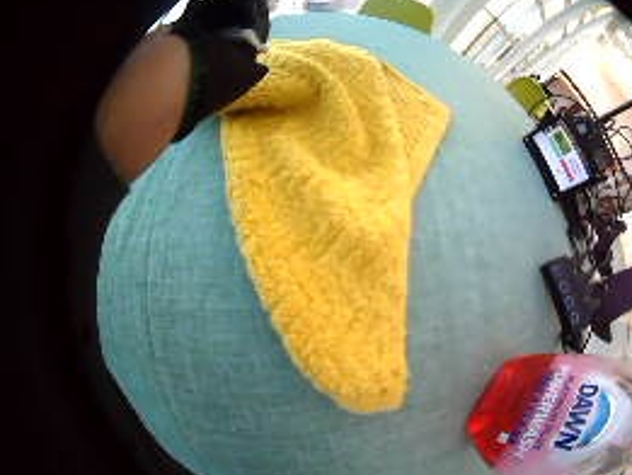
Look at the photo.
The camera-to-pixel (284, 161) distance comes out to 102 mm.
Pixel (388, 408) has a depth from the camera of 65 mm.
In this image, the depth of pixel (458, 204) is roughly 119 mm.
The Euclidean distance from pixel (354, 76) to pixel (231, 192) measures 118 mm.
